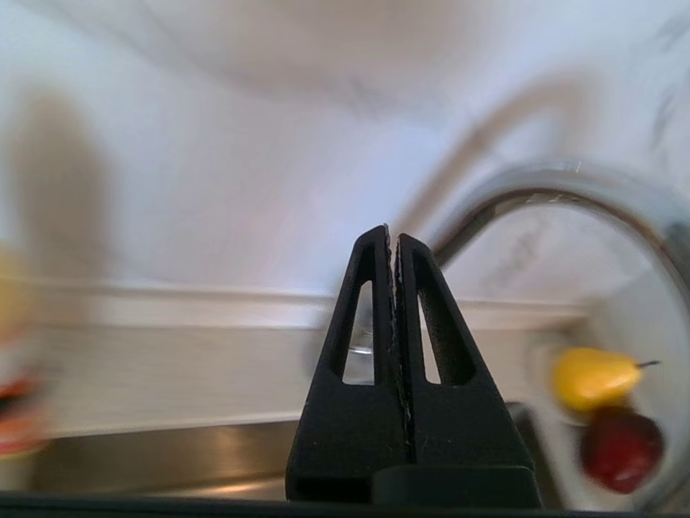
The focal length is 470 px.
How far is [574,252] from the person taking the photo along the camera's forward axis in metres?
0.505

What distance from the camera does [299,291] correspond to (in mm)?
448

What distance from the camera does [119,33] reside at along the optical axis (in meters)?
0.230

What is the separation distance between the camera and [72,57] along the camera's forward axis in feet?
0.769

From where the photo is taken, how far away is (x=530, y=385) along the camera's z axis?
571 mm

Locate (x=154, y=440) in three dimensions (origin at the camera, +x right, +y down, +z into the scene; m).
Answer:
(-0.160, 0.152, 0.388)

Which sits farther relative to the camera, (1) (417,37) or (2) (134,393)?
(2) (134,393)

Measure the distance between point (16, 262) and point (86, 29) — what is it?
199 millimetres

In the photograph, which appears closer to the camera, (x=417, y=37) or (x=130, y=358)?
(x=417, y=37)

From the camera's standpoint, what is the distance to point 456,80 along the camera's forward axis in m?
0.294

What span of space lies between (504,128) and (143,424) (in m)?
0.363

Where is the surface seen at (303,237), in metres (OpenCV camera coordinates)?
(-0.034, -0.018, 0.385)

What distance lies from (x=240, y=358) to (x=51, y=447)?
6.43 inches

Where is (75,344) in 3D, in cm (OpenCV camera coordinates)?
(-23.0, 7.3, 39.6)

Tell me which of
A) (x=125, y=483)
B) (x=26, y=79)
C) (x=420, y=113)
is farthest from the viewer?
(x=125, y=483)

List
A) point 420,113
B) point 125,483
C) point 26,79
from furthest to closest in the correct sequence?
point 125,483 > point 420,113 > point 26,79

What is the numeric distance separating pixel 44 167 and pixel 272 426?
28.1 cm

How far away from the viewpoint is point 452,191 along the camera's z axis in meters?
0.380

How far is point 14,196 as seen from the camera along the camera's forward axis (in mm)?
292

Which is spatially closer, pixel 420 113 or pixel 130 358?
pixel 420 113

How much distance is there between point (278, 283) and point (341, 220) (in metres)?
0.094

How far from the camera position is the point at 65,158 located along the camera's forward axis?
0.280m

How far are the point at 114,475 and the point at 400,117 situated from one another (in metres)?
0.367
